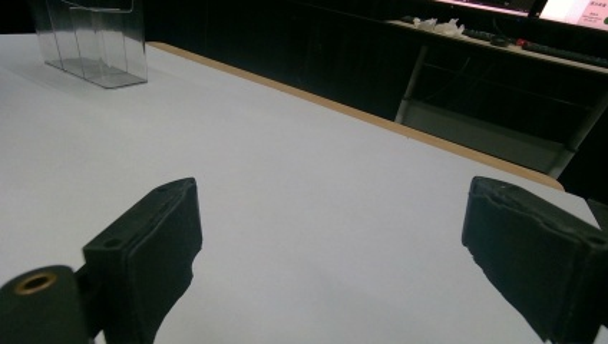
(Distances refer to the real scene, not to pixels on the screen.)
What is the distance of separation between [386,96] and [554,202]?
1440 millimetres

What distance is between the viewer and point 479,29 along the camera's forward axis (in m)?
1.395

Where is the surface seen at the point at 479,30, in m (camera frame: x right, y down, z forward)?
(0.795, -0.637, 1.396)

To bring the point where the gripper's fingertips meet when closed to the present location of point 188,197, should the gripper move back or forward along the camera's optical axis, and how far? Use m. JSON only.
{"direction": "back", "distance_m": 0.029}

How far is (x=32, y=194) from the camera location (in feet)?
0.671

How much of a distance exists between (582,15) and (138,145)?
5.541ft

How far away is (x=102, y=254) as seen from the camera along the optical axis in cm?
5.7

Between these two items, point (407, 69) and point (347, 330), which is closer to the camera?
point (347, 330)

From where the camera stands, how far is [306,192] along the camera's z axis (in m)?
0.263

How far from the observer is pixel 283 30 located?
5.009 feet

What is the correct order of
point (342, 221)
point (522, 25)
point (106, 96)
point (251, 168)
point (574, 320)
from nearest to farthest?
1. point (574, 320)
2. point (342, 221)
3. point (251, 168)
4. point (106, 96)
5. point (522, 25)

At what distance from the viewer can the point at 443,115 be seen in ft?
5.451

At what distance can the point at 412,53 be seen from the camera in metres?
1.549

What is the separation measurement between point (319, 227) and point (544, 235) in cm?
17.0

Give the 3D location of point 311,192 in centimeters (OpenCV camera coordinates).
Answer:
(0.7, 1.8, 26.5)

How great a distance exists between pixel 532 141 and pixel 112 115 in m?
1.779

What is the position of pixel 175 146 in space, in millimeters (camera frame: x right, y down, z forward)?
(-118, -23, 287)

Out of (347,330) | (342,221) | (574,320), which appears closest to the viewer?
(574,320)

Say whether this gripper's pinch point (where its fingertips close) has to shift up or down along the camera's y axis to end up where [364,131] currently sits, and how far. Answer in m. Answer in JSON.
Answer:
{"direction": "up", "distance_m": 0.060}

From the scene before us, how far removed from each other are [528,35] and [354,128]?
1.389 m

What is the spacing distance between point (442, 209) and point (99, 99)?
374 millimetres

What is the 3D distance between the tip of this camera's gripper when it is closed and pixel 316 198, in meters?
0.148

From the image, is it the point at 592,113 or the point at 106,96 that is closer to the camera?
the point at 106,96

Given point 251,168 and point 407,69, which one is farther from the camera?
point 407,69

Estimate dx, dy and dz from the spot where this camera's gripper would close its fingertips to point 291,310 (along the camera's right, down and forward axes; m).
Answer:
(-0.015, 0.068, 0.055)

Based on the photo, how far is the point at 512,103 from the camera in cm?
148.9

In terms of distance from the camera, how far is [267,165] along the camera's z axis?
0.949 feet
